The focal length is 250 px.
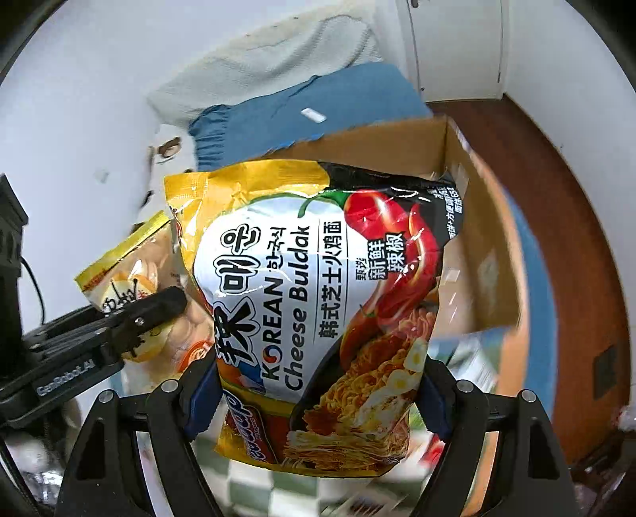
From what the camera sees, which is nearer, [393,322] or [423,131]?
[393,322]

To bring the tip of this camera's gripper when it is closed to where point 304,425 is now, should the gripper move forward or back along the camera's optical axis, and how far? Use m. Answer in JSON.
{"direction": "back", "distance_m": 0.049}

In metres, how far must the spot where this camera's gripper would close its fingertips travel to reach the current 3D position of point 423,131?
0.23

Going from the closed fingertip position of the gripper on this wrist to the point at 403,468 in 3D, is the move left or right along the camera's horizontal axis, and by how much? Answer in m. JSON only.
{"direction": "right", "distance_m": 0.062}

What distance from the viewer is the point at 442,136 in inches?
8.01

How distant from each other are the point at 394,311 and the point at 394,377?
2.4 centimetres

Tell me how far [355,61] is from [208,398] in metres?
1.42

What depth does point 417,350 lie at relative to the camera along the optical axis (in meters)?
0.07

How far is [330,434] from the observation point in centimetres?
8.1

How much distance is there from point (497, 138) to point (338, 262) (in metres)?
1.74

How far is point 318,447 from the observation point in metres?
0.09

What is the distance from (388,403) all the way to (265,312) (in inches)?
2.14

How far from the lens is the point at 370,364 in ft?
0.24

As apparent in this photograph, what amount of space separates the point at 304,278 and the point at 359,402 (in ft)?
0.16

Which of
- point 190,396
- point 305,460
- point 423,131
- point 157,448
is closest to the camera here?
point 157,448

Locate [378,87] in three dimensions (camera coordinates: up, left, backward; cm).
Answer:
(71.6, -24.8, -74.6)

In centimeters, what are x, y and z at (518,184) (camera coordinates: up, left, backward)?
(46.9, -111.4, -93.8)

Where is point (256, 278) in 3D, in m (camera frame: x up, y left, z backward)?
(-0.002, 0.017, -0.068)

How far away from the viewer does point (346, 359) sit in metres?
0.07

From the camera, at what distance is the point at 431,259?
6.6cm

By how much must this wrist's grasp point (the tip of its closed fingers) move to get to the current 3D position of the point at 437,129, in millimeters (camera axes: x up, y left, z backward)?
(181, -125, -71)

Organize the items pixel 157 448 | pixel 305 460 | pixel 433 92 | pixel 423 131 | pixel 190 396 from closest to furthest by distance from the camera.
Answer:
pixel 157 448 → pixel 190 396 → pixel 305 460 → pixel 423 131 → pixel 433 92

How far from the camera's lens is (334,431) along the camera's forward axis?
0.08 meters

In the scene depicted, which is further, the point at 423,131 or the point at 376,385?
the point at 423,131

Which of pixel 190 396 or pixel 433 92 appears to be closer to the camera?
pixel 190 396

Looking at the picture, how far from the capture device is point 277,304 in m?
0.07

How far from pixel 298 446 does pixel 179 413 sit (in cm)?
5.4
